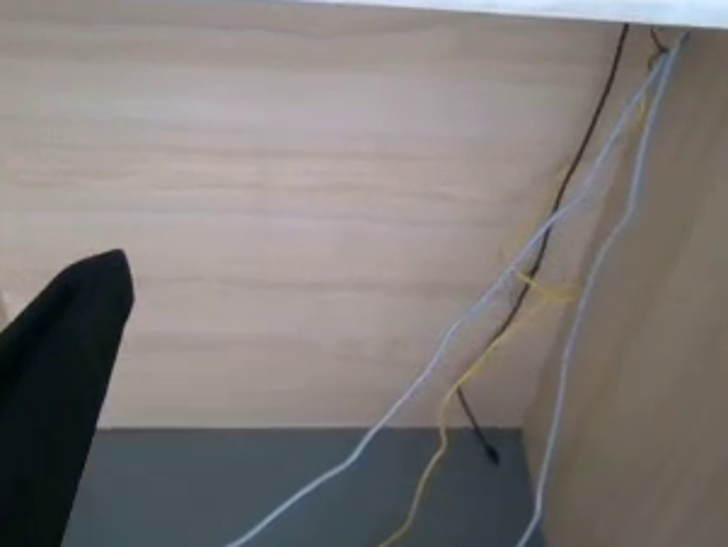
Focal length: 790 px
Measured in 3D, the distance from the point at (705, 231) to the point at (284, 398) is 676mm.
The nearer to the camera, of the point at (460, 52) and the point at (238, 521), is the point at (460, 52).
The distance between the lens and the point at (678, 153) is 792mm.
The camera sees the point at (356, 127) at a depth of 880mm.
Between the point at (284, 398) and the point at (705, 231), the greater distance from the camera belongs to the point at (284, 398).
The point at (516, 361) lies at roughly 1150mm from the camera.
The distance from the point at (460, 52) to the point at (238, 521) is 716mm.
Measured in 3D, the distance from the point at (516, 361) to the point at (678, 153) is 446mm.
